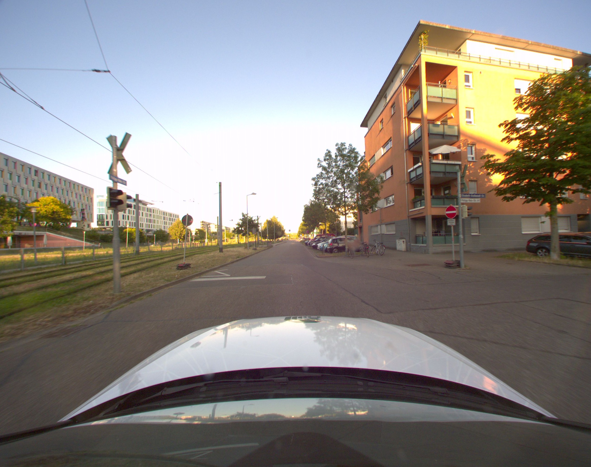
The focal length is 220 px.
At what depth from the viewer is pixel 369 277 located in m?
8.35

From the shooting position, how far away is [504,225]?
17.3 metres

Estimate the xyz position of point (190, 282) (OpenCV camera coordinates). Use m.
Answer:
(-4.07, 1.84, 8.25)

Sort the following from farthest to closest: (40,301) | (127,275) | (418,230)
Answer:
(418,230)
(127,275)
(40,301)

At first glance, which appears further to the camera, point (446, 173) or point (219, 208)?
point (219, 208)

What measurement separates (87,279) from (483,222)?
78.9 ft

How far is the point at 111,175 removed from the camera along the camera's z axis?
6.52 metres

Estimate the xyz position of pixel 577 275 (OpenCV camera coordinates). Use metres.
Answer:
(10.23, 1.59, 8.14)

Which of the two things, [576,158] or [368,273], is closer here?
[368,273]

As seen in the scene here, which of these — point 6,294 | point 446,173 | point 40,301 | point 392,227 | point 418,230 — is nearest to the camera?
point 40,301

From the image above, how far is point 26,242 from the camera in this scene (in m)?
55.2

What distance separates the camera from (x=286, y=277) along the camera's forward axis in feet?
28.9

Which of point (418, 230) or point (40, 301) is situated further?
point (418, 230)

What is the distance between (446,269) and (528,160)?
655cm

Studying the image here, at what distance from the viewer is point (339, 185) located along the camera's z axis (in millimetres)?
16932

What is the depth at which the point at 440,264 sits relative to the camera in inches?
450

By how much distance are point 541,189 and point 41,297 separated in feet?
66.4

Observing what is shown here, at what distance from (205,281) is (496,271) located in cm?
1204

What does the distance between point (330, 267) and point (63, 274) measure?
12576 mm

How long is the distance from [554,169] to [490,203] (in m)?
7.10

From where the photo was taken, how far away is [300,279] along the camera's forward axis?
27.2ft

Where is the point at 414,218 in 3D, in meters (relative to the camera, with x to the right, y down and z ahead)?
(9.61, -1.13, 18.47)

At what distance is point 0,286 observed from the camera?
25.9 feet
